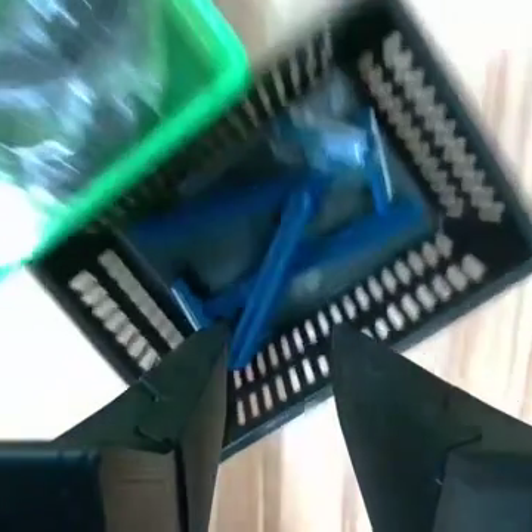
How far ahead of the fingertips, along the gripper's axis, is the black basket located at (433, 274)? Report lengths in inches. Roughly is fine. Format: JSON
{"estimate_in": 3}
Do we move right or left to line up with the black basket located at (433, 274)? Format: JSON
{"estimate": "right"}
